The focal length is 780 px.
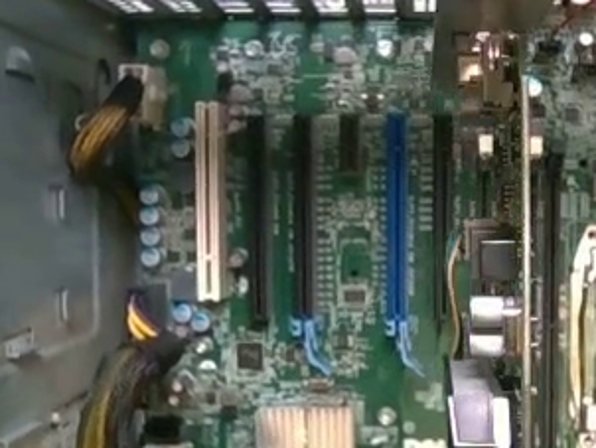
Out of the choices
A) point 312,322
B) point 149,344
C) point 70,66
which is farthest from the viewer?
point 312,322

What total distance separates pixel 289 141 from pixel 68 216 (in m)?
0.097

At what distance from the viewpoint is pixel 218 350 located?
36.0 cm

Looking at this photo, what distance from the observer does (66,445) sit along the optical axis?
1.034 feet

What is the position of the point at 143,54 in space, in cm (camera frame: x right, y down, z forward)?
(-6.7, -7.5, 36.3)

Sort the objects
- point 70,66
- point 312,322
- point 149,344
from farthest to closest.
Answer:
1. point 312,322
2. point 70,66
3. point 149,344

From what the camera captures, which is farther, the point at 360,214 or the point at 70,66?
the point at 360,214

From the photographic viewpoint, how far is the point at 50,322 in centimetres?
30.1

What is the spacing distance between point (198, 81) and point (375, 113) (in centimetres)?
8.0

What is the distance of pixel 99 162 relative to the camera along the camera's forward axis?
0.304 meters

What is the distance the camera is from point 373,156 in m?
0.346

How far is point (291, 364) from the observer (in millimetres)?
355

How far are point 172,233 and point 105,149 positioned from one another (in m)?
0.070

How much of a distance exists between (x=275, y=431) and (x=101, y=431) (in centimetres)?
9.2

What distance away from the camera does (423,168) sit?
34.3 centimetres

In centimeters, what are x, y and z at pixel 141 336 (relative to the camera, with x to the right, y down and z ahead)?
(-6.2, 4.6, 32.7)

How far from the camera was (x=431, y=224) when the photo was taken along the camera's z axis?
342 mm

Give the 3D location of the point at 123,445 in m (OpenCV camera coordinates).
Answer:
(-0.061, 0.078, 0.285)

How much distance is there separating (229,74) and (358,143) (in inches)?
2.58

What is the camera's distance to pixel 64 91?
314 mm

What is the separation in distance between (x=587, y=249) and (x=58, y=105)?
22.5 cm

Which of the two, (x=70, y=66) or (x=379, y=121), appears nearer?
(x=70, y=66)
